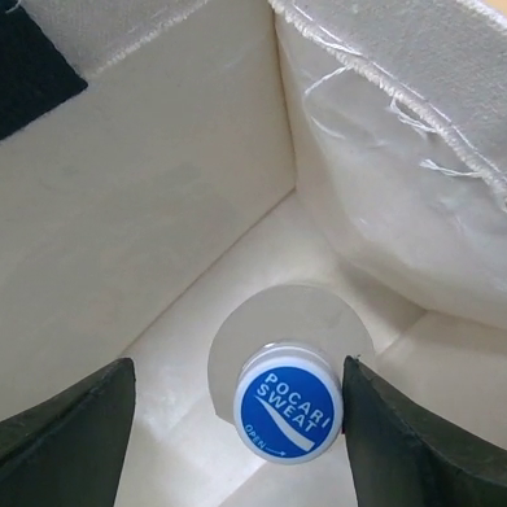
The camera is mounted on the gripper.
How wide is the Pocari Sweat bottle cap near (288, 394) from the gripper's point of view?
2.8 centimetres.

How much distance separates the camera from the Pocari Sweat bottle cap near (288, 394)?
13.3 centimetres.

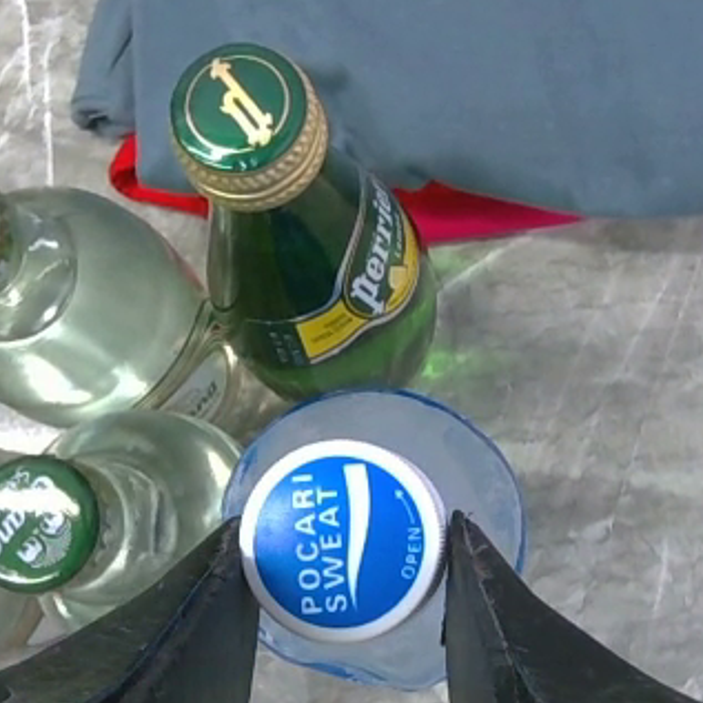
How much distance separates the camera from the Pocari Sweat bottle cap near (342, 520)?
12.9 centimetres.

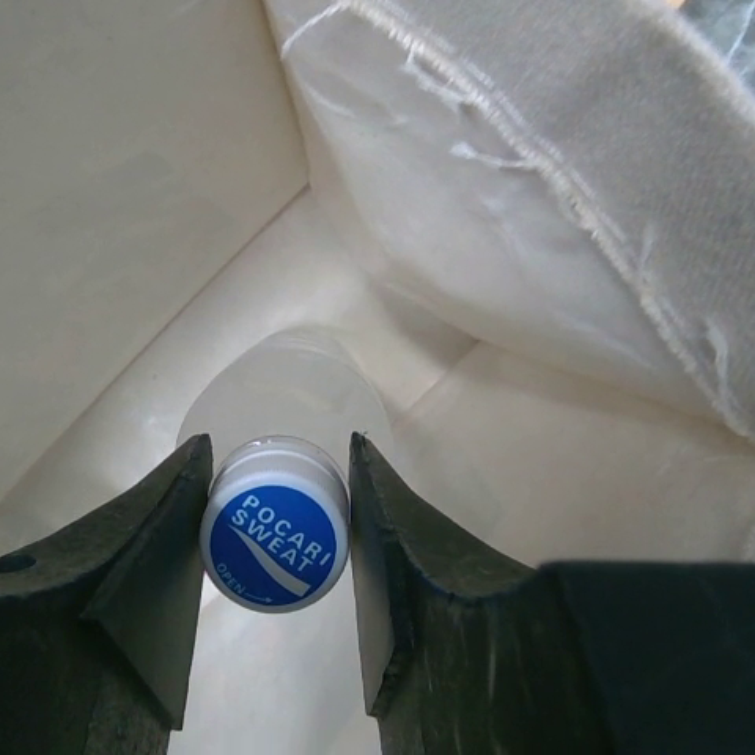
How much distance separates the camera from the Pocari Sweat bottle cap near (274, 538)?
12.0 centimetres.

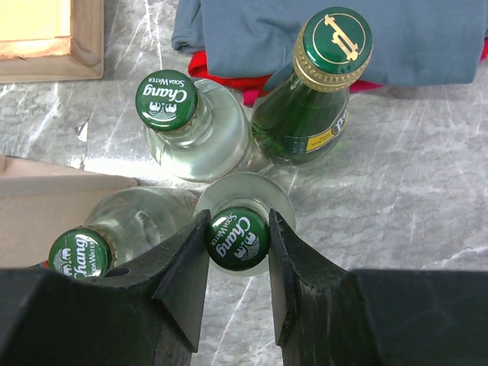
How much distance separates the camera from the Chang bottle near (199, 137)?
14.8 centimetres.

